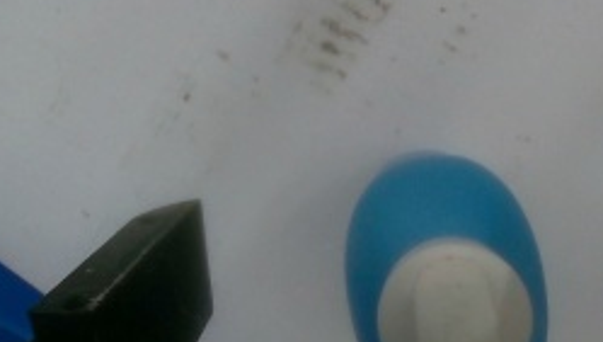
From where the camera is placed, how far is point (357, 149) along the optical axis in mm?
295

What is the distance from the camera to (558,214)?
10.80 inches

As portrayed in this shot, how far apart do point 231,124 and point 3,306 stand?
0.525 feet

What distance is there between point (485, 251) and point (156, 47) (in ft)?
0.836

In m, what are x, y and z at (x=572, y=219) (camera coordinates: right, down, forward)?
(0.149, 0.026, 0.273)

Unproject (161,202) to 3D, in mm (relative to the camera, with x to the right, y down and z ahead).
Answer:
(-81, 19, 318)

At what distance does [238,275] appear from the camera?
12.22 inches

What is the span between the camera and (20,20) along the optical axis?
332mm

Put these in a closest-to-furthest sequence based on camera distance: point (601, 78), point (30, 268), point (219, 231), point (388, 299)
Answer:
point (388, 299), point (601, 78), point (219, 231), point (30, 268)

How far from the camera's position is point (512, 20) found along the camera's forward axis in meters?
0.277

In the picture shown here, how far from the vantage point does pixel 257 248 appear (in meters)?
0.308

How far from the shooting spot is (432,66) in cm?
28.6

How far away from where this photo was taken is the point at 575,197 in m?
0.272

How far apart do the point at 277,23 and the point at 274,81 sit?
0.032 metres

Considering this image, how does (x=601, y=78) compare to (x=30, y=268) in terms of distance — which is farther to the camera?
(x=30, y=268)

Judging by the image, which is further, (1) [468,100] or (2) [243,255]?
(2) [243,255]

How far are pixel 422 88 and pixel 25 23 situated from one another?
233mm
